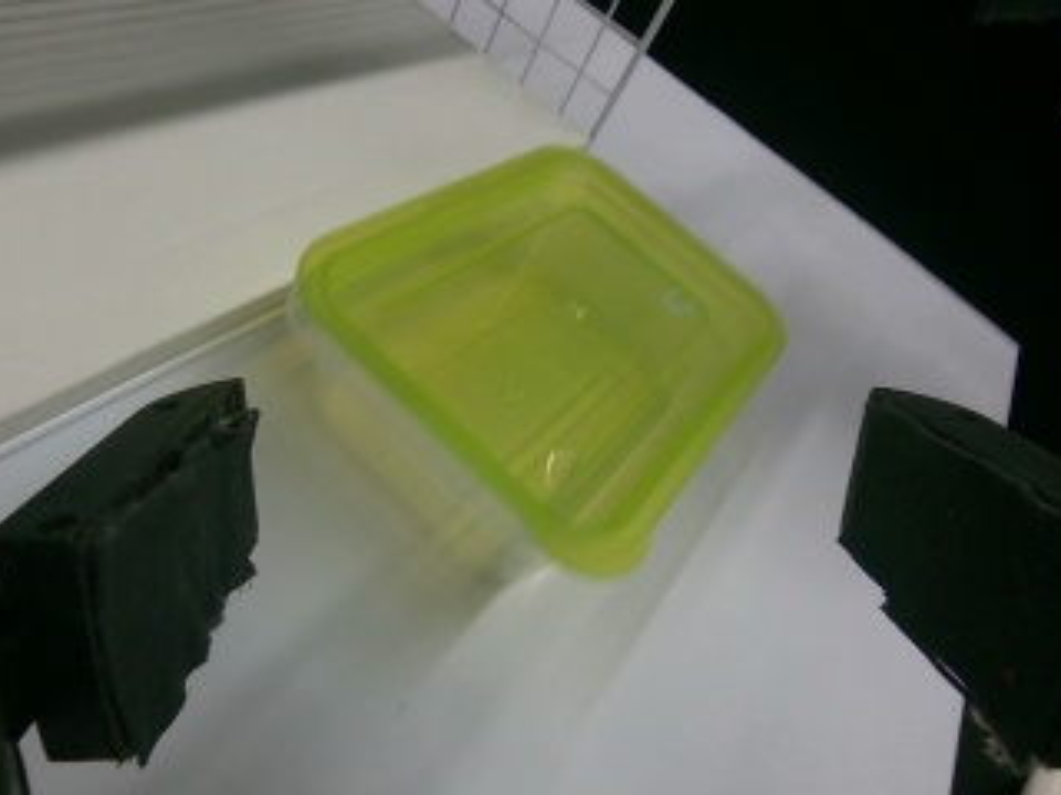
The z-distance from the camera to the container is 0.268 meters.
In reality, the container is 0.110 meters wide.
